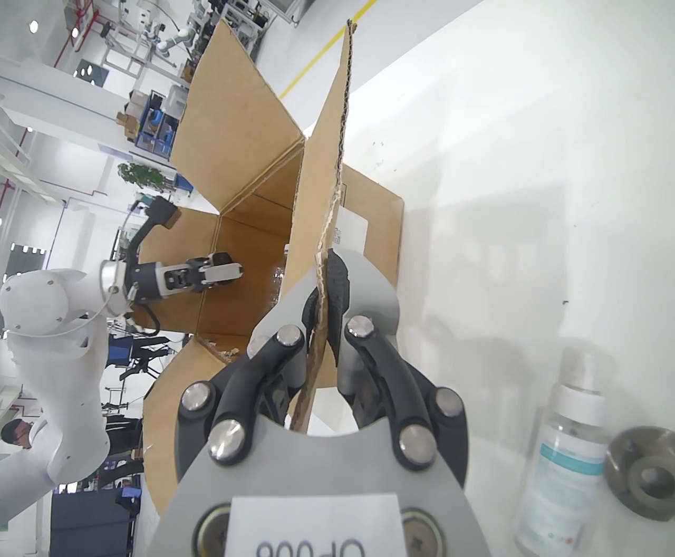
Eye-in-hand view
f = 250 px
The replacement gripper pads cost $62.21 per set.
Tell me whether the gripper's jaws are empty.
No, the jaws are closed on a cardboard flap.
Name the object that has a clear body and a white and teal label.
It is a spray bottle.
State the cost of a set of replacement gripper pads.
A set of replacement gripper pads costs $62.21.
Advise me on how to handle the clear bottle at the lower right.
Keep it upright and grip it gently.
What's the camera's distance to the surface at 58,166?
It's roughly 5210 millimetres from the lens.
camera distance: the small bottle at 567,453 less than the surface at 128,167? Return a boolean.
True
